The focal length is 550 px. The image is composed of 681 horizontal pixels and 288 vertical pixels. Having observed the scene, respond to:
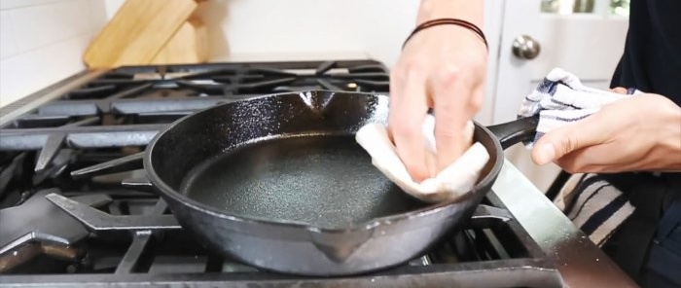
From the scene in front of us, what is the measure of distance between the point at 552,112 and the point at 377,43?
2.40 feet

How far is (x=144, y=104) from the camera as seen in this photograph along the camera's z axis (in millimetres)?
760

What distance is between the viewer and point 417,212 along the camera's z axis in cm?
31

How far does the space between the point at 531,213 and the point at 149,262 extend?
12.6 inches

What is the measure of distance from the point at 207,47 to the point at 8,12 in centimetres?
40

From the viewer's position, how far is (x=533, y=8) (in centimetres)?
127

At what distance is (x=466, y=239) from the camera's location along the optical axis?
44 centimetres

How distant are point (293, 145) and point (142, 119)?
29 cm

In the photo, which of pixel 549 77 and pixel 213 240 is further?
pixel 549 77

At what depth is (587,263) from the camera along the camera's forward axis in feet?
1.32

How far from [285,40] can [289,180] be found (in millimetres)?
737

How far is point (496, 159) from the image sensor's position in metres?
0.40

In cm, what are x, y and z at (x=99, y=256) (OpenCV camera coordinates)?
(-19, 9, 44)

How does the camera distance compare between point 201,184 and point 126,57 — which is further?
point 126,57

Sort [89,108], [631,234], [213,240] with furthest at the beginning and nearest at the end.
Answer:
[89,108] > [631,234] > [213,240]

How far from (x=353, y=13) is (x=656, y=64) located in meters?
0.67

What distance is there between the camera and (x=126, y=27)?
1.02m

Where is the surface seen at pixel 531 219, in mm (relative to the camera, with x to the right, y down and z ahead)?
(165, 65, 475)

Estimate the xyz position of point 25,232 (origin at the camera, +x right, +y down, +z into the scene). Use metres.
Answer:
(-0.25, 0.07, 0.44)

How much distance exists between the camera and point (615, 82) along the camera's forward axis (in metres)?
0.72

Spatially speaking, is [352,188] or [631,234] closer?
[352,188]

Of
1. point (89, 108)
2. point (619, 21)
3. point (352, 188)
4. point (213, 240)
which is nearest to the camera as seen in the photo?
point (213, 240)

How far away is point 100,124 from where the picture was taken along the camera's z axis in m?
0.73
